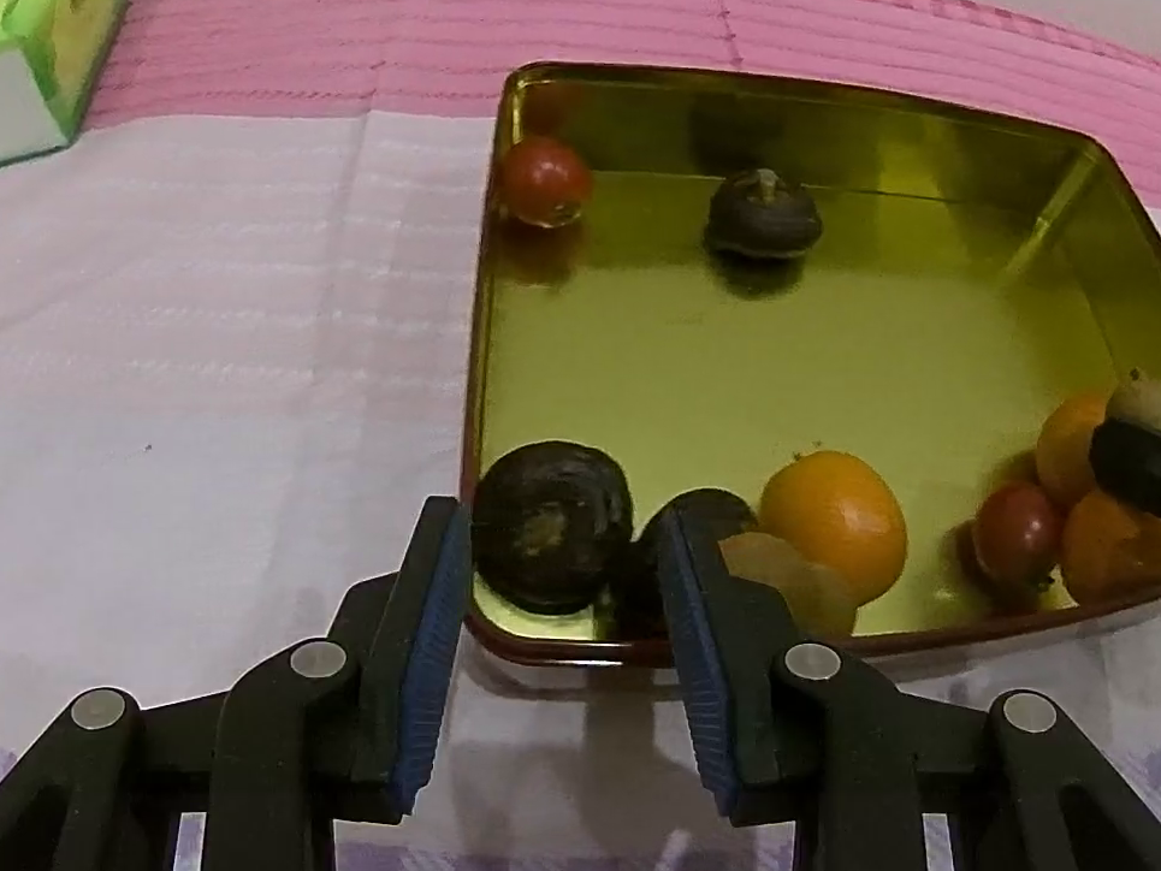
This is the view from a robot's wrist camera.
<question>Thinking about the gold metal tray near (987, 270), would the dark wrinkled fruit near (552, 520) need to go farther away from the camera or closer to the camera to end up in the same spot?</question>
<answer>farther</answer>
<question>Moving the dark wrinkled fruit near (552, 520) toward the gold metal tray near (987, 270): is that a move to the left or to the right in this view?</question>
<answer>right</answer>
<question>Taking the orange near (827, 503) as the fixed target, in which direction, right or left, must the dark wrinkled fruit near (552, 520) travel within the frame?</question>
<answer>right</answer>
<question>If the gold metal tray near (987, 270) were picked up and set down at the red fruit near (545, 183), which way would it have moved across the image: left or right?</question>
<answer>left</answer>
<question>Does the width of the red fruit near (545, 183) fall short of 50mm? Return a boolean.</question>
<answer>true</answer>
